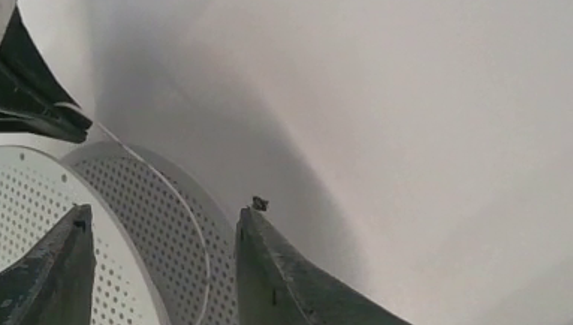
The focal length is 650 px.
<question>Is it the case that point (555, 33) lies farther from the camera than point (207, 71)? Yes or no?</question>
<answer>no</answer>
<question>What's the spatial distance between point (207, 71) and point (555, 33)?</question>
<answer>approx. 14.1 centimeters</answer>
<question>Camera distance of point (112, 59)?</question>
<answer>approx. 32.7 centimeters</answer>
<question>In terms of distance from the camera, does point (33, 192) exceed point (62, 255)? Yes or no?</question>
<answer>yes</answer>
